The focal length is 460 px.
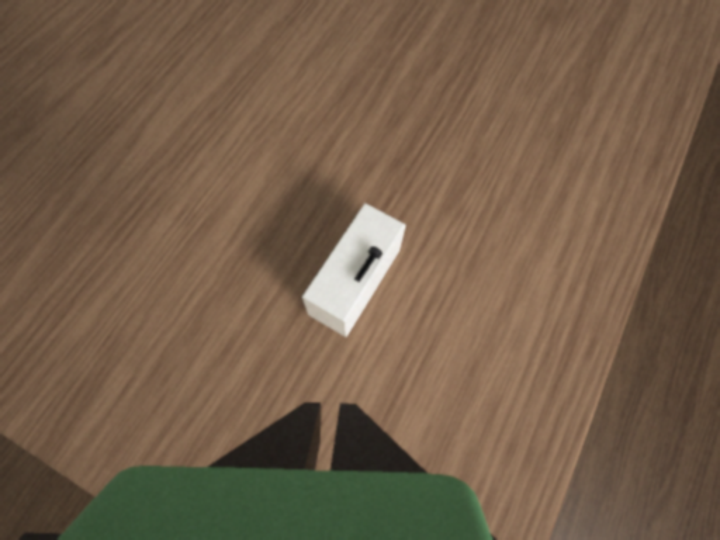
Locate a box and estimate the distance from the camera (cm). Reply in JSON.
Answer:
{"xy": [346, 263], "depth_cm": 24.3}

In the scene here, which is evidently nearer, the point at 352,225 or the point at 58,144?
the point at 352,225

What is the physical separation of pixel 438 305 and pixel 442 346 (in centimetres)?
2.4

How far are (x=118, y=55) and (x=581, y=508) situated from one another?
0.91 meters

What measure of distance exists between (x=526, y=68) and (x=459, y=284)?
0.18 m

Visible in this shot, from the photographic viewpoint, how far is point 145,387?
257 mm

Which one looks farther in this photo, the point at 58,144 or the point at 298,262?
the point at 58,144

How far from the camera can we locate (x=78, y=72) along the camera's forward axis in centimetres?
33.2

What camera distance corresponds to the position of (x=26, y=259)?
28.2cm

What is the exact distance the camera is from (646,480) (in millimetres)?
803

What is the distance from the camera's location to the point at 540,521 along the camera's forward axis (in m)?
0.24

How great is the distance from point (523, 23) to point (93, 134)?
32.4cm

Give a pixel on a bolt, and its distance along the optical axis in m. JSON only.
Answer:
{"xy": [373, 255], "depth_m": 0.239}

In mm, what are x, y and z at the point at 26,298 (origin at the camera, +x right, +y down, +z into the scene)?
(-198, 17, 274)

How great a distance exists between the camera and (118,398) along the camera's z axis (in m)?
0.26

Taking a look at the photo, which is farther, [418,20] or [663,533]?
[663,533]

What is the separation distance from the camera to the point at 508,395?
0.26m

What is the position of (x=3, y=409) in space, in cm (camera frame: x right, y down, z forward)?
(-19.4, 7.6, 25.2)

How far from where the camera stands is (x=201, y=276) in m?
0.28
